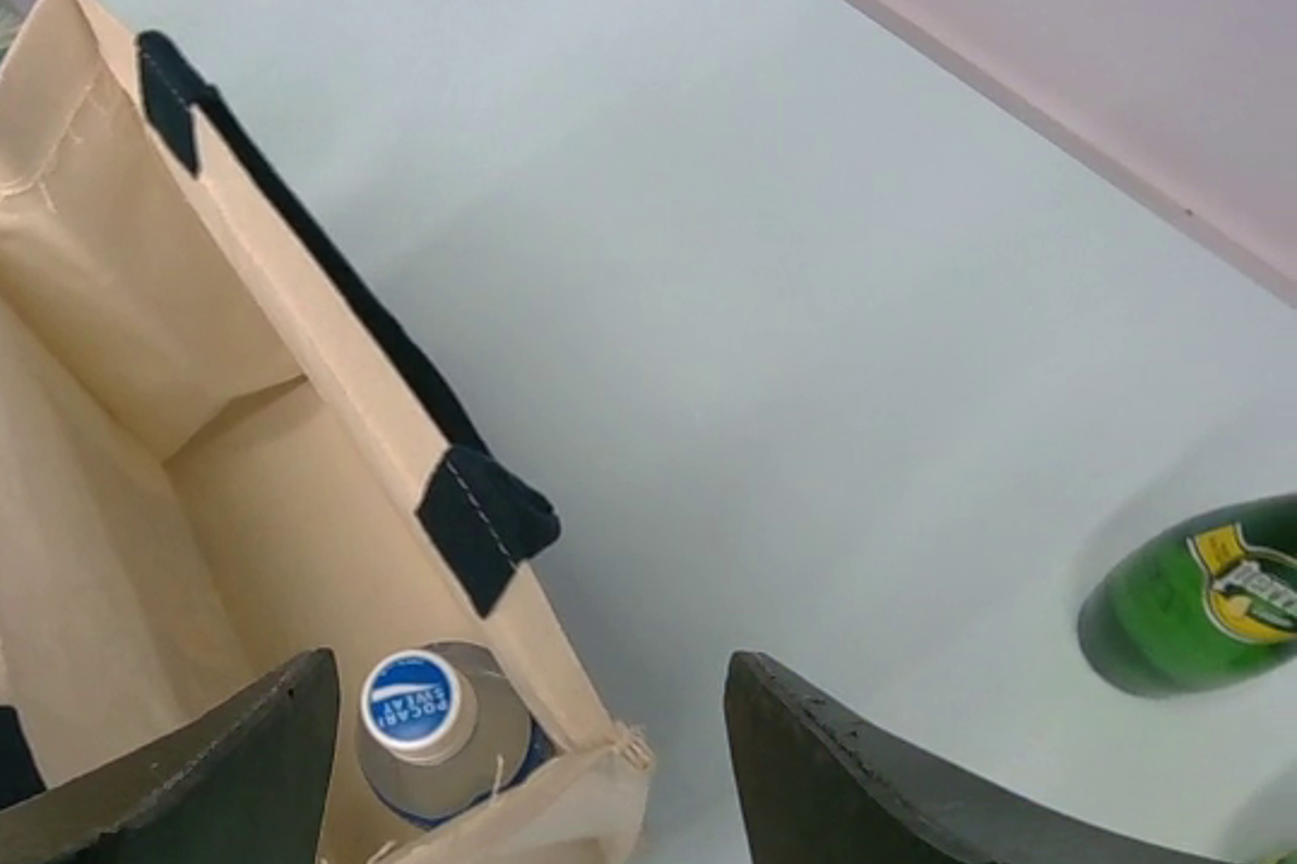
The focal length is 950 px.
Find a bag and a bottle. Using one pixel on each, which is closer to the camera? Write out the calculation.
Bag: pixel (160, 460), depth ≈ 52.9 cm
Bottle: pixel (1192, 614), depth ≈ 36.5 cm
Depths: 36.5 < 52.9
Closer to the camera: bottle
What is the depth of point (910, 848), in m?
0.078
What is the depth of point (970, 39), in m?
0.583
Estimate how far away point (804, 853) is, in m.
0.109
